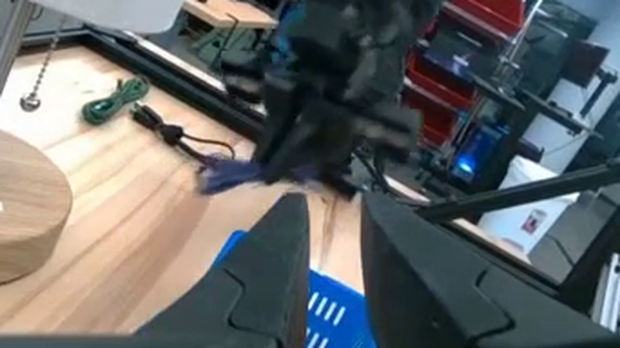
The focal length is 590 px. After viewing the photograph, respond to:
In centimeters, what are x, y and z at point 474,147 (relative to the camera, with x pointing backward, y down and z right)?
(-356.5, -16.3, 97.9)

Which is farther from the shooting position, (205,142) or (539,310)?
(205,142)

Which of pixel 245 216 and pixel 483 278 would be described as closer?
pixel 483 278

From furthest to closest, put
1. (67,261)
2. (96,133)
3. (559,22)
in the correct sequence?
(559,22) > (96,133) > (67,261)

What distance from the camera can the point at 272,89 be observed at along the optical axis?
48.3 cm

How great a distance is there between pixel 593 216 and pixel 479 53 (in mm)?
1164

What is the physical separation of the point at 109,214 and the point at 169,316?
0.419 meters

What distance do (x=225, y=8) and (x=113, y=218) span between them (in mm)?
1784

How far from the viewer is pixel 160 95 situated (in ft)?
2.451

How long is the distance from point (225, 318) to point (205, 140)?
0.644 meters

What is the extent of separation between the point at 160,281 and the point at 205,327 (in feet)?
1.231

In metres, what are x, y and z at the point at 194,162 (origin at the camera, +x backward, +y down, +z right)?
(-0.625, -0.013, -0.124)

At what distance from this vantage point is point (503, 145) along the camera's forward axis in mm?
3518

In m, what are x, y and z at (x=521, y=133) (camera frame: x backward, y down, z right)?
(-3.490, -0.244, 1.235)

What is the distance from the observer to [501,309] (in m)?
0.066

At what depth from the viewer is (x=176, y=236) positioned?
1.584 feet

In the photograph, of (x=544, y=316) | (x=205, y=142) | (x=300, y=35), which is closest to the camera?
(x=544, y=316)

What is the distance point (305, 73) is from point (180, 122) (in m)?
0.276

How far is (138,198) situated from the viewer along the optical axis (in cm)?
50.3

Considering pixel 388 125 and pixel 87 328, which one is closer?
pixel 87 328

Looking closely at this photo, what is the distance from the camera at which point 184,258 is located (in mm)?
462

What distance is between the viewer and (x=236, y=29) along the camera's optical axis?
208.9 centimetres

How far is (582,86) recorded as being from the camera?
361.2 centimetres
